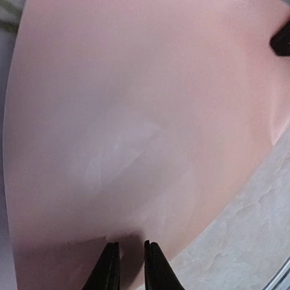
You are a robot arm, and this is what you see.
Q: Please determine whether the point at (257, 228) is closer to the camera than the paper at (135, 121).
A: No.
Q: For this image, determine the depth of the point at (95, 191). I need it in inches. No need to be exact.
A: Approx. 5 inches.
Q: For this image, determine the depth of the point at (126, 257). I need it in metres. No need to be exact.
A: Approx. 0.13 metres.
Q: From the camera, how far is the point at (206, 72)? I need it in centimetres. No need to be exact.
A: Approx. 14 centimetres.
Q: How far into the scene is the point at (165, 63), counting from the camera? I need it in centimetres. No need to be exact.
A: Approx. 14 centimetres.
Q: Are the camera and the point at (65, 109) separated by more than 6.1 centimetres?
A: Yes.
